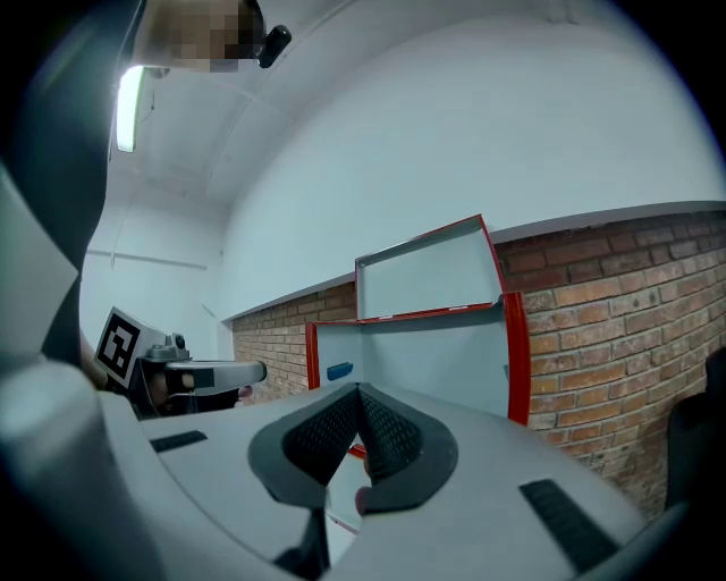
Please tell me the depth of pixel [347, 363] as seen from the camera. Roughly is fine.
0.37 metres.
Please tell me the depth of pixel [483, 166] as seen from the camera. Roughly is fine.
0.33 metres.
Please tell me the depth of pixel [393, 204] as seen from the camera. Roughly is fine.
0.49 metres.
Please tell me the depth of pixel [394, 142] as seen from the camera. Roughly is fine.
0.49 metres.
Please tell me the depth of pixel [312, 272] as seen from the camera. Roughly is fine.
0.69 metres.
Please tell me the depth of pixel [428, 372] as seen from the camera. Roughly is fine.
0.33 metres.
